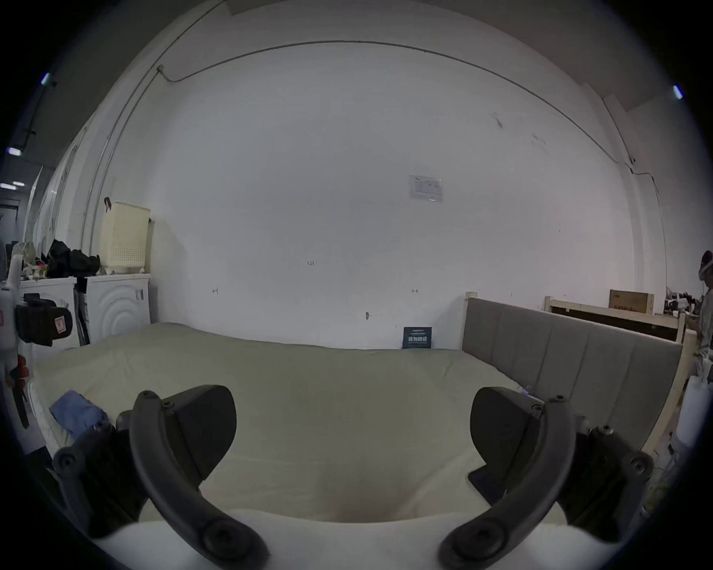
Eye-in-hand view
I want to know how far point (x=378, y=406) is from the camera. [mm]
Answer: 586 mm
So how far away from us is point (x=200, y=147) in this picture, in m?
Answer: 1.117 m
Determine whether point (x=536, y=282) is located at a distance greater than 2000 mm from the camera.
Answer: no
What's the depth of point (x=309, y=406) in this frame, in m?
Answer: 0.563 m
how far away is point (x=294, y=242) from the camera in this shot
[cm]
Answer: 118.4 cm
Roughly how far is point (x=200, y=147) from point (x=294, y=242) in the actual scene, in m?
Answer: 1.202 m
